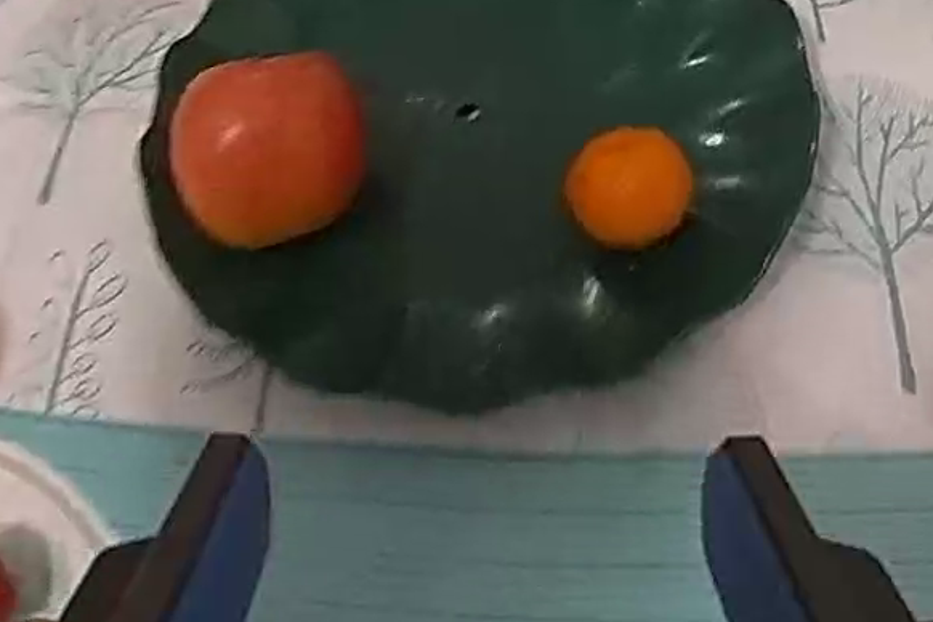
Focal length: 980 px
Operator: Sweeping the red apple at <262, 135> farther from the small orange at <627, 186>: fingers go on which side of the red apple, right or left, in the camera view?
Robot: right
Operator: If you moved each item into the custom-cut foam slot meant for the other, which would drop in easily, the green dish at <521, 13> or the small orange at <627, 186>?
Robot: the small orange
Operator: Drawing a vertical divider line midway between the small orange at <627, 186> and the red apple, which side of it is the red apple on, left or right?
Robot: left
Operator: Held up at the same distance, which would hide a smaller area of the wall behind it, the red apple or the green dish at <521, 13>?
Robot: the red apple
